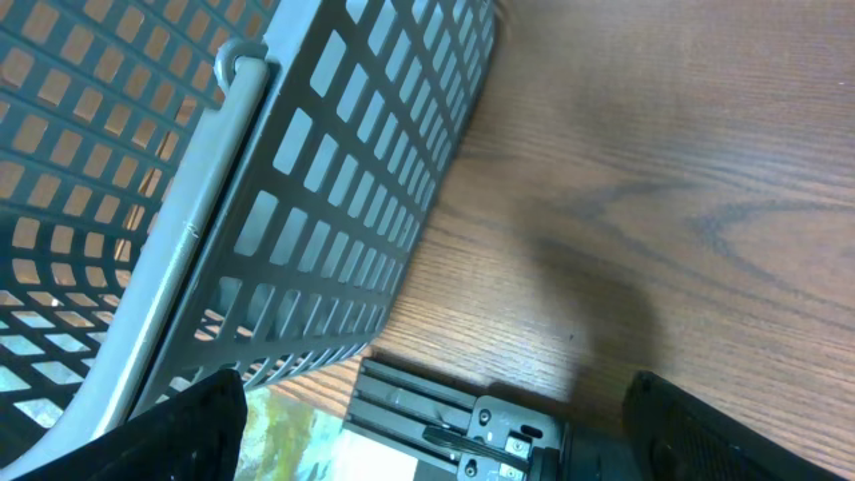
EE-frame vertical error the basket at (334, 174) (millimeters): up by 14
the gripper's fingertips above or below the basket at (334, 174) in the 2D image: below
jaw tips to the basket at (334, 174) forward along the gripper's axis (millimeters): 116
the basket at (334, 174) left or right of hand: left
